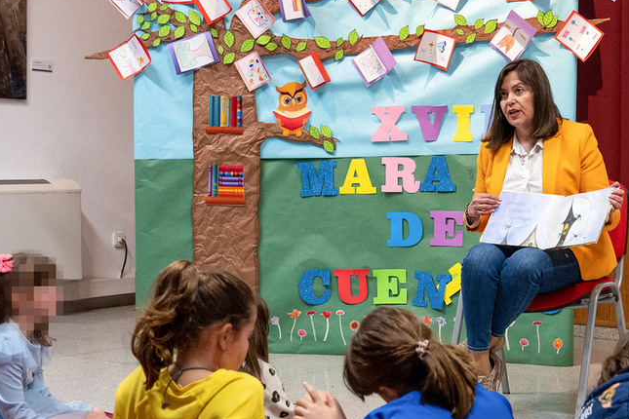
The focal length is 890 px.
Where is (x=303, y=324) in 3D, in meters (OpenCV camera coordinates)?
(-0.04, 0.44, 3.40)

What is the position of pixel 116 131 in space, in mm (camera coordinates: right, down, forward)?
(-1088, -432, 4958)

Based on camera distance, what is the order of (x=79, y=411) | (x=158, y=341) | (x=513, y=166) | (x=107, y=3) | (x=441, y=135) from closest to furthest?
1. (x=158, y=341)
2. (x=79, y=411)
3. (x=513, y=166)
4. (x=441, y=135)
5. (x=107, y=3)

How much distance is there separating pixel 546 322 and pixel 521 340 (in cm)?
12

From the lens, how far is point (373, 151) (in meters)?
3.33

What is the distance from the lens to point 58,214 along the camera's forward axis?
457 centimetres

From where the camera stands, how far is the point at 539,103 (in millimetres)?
2602

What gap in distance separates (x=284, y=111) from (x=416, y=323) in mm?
2276

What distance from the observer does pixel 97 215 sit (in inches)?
192

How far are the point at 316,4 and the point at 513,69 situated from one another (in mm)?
1017

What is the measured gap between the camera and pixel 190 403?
1284 millimetres

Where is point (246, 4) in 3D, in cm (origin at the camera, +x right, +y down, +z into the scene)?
(-26, -77, 337)

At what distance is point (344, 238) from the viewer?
3.36 metres

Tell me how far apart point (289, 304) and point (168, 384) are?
83.4 inches

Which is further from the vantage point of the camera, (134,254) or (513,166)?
(134,254)

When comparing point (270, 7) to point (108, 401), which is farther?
point (270, 7)

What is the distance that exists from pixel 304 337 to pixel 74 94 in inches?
84.6

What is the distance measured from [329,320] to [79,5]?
2.43m

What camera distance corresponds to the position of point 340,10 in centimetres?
332

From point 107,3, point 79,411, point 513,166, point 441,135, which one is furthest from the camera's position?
point 107,3

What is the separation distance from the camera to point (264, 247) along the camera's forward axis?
135 inches

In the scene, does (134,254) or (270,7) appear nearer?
(270,7)

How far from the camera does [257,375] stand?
166cm
